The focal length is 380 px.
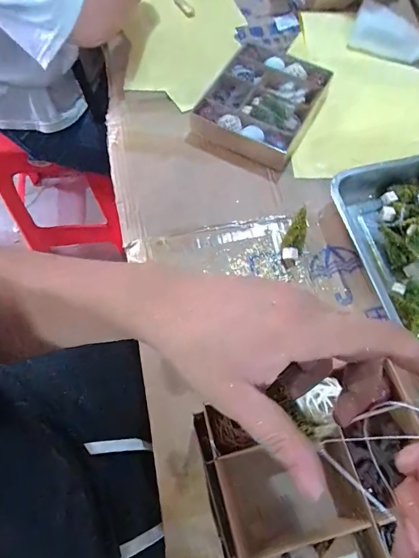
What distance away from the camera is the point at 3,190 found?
105.4cm

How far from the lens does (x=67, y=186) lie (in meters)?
1.473

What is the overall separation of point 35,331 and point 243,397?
16.9 centimetres

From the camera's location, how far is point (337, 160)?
2.056 ft

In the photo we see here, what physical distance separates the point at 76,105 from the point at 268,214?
48.6 centimetres

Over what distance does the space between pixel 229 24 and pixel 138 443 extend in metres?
0.853

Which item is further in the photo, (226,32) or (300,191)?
(226,32)

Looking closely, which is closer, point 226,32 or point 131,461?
point 131,461

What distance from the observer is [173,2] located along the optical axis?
0.814m

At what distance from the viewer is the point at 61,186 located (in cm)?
146.9

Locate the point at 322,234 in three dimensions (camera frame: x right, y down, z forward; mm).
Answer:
(164, -65, 555)

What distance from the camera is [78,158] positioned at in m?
0.938

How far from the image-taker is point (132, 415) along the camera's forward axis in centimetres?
51.6

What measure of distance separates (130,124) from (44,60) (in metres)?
0.165

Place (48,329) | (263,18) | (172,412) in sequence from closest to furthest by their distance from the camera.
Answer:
1. (48,329)
2. (172,412)
3. (263,18)

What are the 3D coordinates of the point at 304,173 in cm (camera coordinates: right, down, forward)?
(15.0, -16.6, 60.1)

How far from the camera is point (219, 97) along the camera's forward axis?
0.620 metres

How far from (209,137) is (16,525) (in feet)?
1.762

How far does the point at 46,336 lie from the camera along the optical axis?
11.20 inches

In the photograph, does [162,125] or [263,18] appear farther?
[263,18]

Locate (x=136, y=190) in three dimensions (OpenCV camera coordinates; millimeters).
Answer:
(-113, -137, 594)

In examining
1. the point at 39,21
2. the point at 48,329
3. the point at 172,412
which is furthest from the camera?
the point at 39,21

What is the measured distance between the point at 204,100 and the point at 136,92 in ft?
0.485
